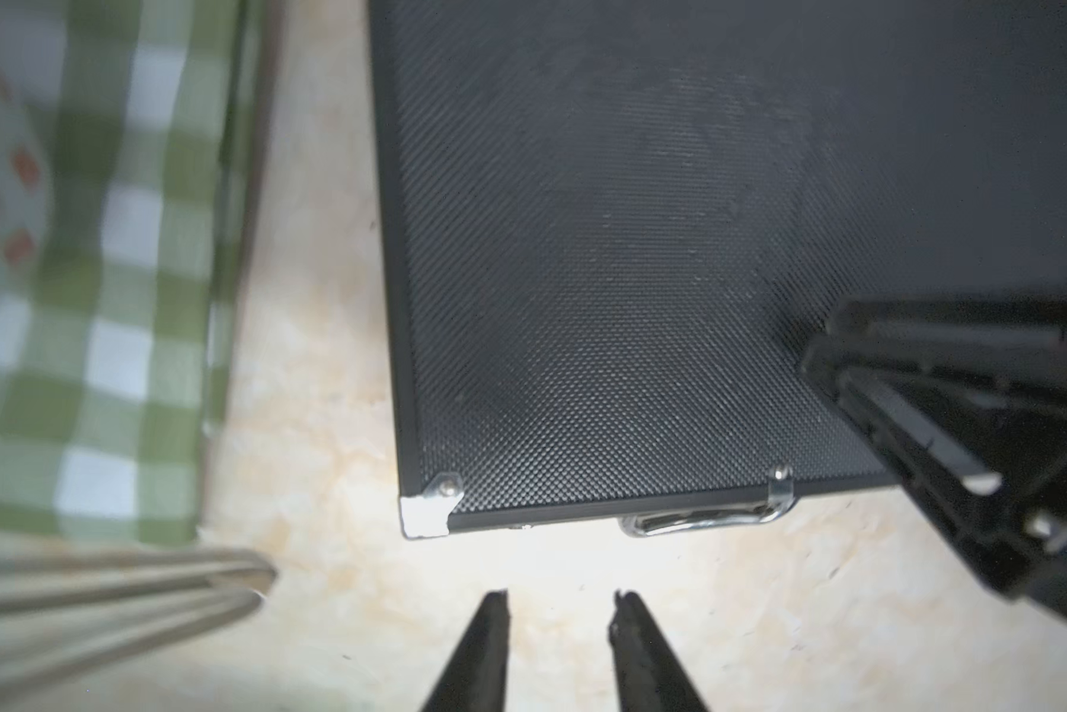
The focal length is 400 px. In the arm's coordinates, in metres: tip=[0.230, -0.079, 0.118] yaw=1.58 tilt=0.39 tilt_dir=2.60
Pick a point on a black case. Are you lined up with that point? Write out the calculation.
Black case: at (657, 174)
Going straight down, the gripper lands at: (518, 508)
Gap right in the image ≈ 0.047 m
Gap up in the image ≈ 0.103 m
Image right, in the arm's axes = (cos(yaw), sin(yaw)) = (cos(1.58), sin(1.58)) = (-0.009, 1.000)
Image up, in the arm's axes = (-sin(yaw), cos(yaw)) = (-1.000, -0.009)
Move = gap right × image right + gap up × image up = 0.047 × (-0.009, 1.000) + 0.103 × (-1.000, -0.009) = (-0.103, 0.046) m
New position = tip + move = (0.230, -0.079) + (-0.103, 0.046) = (0.127, -0.033) m
Length of the move = √((-0.103)² + 0.046²) = 0.113 m
Lined up (within 0.02 m)? 0.113 ≥ 0.02, so no
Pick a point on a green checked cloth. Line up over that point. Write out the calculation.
Green checked cloth: at (95, 352)
Going straight down, the gripper lands at: (518, 508)
Gap right in the image ≈ -0.148 m
Gap up in the image ≈ 0.049 m
Image right, in the arm's axes = (cos(yaw), sin(yaw)) = (cos(1.58), sin(1.58)) = (-0.009, 1.000)
Image up, in the arm's axes = (-sin(yaw), cos(yaw)) = (-1.000, -0.009)
Move = gap right × image right + gap up × image up = -0.148 × (-0.009, 1.000) + 0.049 × (-1.000, -0.009) = (-0.048, -0.148) m
New position = tip + move = (0.230, -0.079) + (-0.048, -0.148) = (0.182, -0.227) m
Length of the move = √((-0.048)² + (-0.148)²) = 0.156 m
Lined up before the move (within 0.02 m)? 0.156 ≥ 0.02, so no
